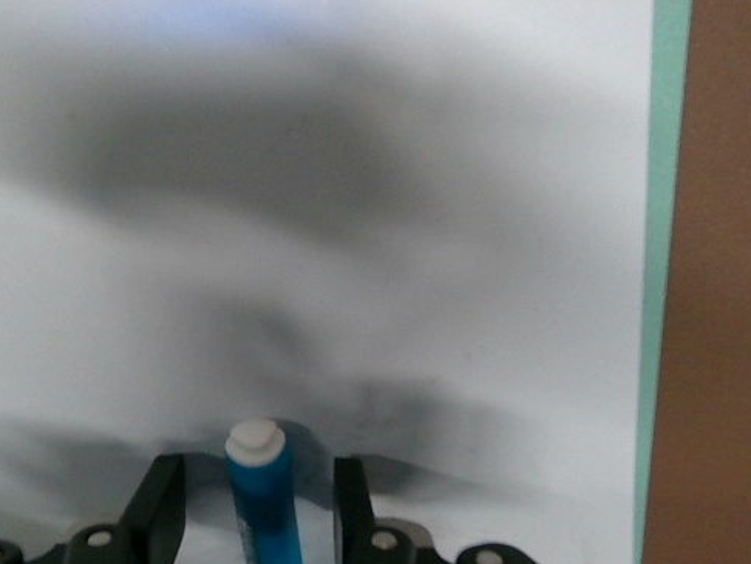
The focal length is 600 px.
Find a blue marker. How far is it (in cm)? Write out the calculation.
Position in the image: (266, 530)
Edge pixels: (241, 535), (297, 530)
Size in pixels = √((297 - 241)² + (535 - 530)²) = 56 px
Real size ≈ 1.4 cm
Depth = focal length · real size / size in pixels = 600 · 1.4 / 56 = 15.0 cm
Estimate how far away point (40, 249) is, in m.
0.142
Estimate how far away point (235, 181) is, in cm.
13.7
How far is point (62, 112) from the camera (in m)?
0.131
